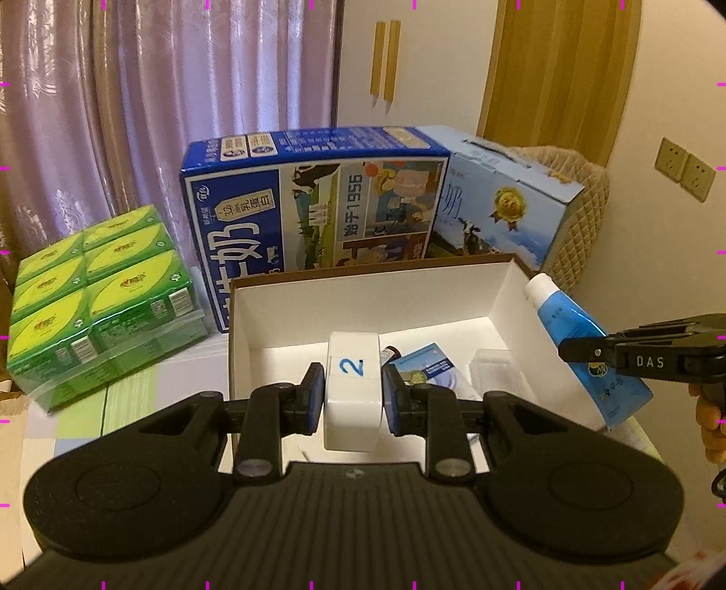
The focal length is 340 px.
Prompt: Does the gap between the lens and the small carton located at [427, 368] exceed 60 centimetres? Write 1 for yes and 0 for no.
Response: 0

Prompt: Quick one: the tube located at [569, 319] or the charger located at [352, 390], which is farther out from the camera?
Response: the tube

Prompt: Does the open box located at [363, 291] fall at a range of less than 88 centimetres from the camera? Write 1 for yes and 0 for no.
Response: 1

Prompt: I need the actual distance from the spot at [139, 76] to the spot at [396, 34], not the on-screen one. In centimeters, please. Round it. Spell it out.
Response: eighty-five centimetres

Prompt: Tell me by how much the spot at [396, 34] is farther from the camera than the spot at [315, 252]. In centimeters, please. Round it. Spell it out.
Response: twenty-seven centimetres

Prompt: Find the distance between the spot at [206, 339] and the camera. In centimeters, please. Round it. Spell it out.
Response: forty-one centimetres

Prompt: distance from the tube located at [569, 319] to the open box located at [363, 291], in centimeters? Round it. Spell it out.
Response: twenty-two centimetres

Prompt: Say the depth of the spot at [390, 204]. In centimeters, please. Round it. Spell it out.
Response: thirty-seven centimetres

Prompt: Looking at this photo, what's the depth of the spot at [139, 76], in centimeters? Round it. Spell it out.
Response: eighty centimetres

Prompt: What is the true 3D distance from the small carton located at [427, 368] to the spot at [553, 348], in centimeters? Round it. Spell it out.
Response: fifteen centimetres

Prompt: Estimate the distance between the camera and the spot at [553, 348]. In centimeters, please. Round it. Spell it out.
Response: thirty-four centimetres

